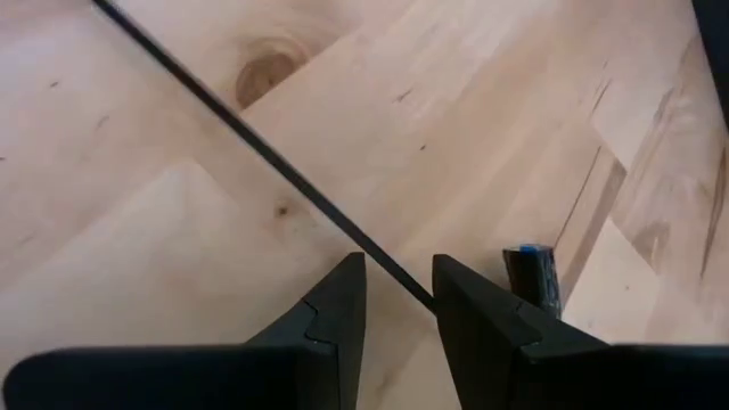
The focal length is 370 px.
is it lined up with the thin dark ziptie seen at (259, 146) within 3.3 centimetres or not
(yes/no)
no
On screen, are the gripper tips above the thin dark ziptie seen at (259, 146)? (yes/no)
no
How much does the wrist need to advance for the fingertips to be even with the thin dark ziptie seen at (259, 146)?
1.0 centimetres
